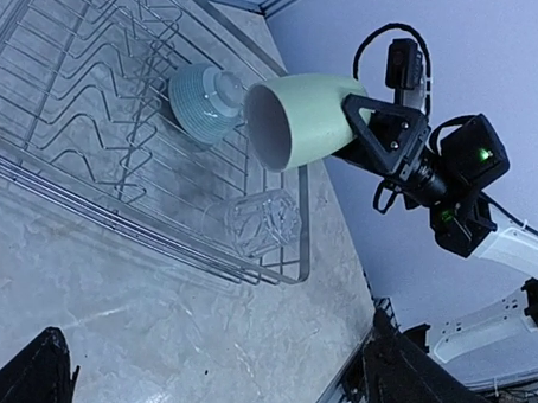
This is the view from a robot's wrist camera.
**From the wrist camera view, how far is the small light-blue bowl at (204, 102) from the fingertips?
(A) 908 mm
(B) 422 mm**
(B) 422 mm

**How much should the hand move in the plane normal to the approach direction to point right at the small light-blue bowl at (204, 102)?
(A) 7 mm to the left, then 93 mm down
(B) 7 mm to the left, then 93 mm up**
(A) 7 mm to the left, then 93 mm down

